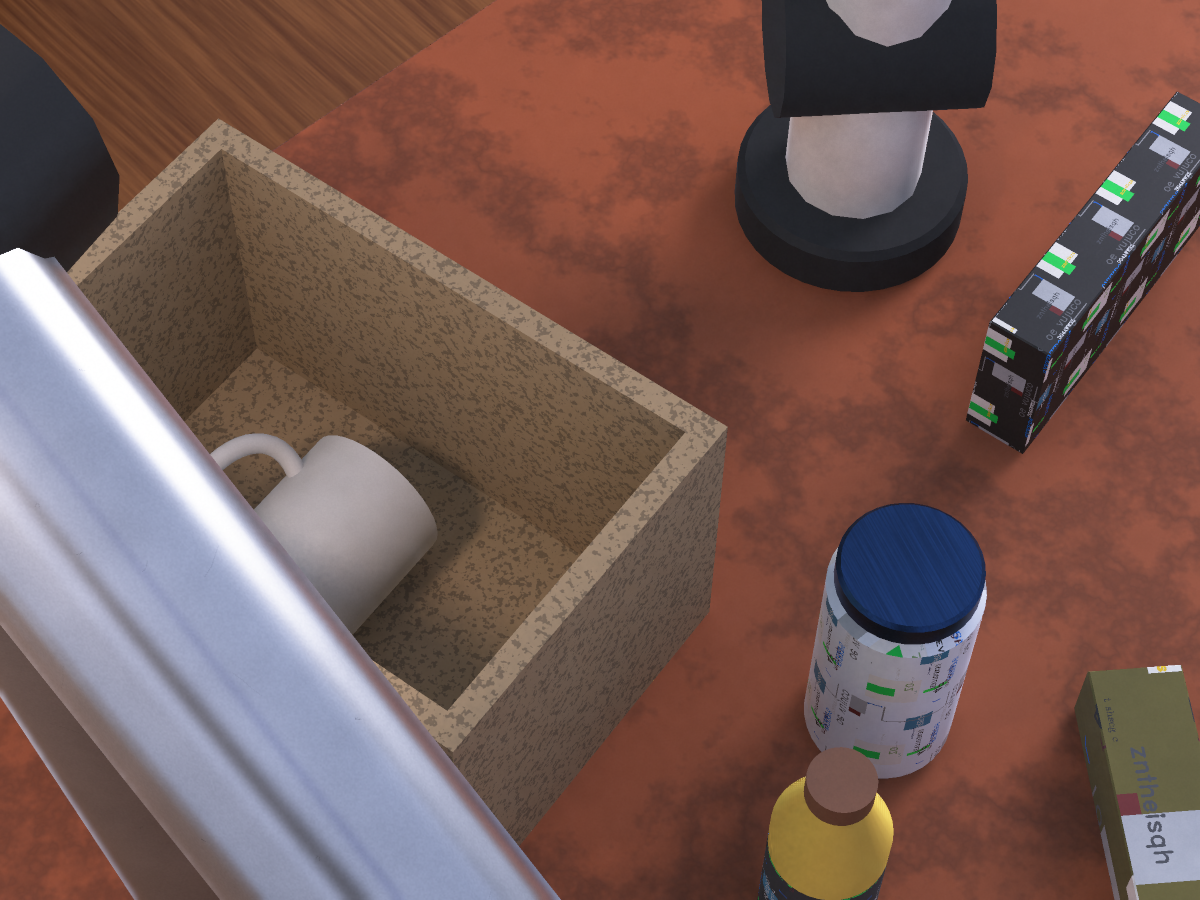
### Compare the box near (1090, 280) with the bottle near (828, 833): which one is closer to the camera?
Going with the bottle.

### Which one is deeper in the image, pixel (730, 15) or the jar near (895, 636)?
The farther one is pixel (730, 15).

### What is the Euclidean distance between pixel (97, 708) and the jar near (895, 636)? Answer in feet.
Around 1.7 feet.

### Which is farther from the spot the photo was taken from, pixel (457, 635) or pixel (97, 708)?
Pixel (457, 635) is more distant.

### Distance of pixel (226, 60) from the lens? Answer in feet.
Approximately 7.6 feet.

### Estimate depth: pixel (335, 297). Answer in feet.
Close to 4.1 feet.

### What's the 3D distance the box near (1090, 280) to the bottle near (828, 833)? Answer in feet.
About 1.2 feet, straight-line.

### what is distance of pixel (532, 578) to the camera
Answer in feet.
Around 4.2 feet.

